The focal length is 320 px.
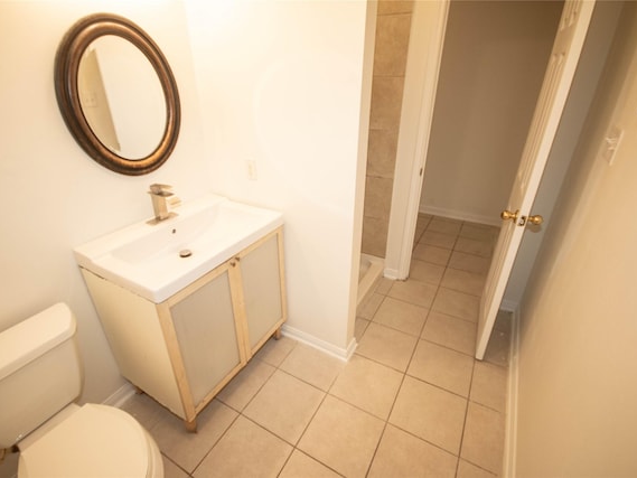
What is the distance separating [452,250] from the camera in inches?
116

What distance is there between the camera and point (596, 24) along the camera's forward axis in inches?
58.7

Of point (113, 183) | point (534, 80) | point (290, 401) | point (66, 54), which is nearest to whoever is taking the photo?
point (66, 54)

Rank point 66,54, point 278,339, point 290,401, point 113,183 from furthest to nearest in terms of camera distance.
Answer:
point 278,339, point 290,401, point 113,183, point 66,54

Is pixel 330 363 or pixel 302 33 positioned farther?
pixel 330 363

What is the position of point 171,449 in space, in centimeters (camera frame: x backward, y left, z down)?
(-137, 66, 94)

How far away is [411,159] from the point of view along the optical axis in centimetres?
213

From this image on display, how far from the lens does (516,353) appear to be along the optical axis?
178cm

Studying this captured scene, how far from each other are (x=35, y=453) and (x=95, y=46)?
1.43 metres

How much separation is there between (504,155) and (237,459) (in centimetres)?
330

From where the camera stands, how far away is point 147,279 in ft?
3.50

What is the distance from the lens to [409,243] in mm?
2417

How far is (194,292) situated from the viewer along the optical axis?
120 cm

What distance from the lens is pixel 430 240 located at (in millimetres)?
3123

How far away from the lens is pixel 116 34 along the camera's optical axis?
3.95 feet

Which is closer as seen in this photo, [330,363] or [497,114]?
[330,363]

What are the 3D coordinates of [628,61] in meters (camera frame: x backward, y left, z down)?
(-1.18, -1.09, -0.63)

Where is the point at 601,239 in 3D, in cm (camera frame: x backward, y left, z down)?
(-96, -82, 0)

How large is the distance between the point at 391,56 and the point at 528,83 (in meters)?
1.60

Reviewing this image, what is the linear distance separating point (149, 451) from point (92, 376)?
2.21ft

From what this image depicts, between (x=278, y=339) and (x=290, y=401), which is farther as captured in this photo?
(x=278, y=339)

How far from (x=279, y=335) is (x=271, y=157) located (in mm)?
1091

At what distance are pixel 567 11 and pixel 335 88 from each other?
111 cm
